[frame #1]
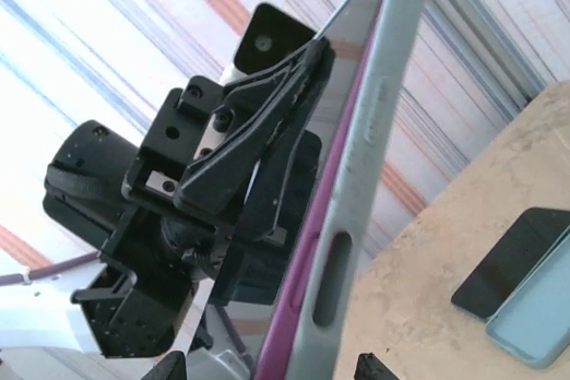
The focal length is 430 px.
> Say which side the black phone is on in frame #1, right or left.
right
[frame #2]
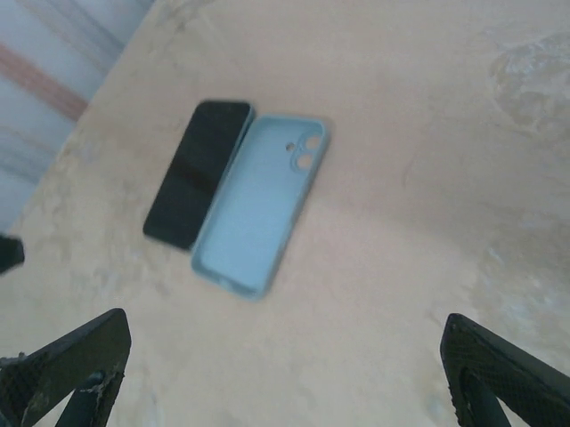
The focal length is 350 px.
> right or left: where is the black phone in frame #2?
left
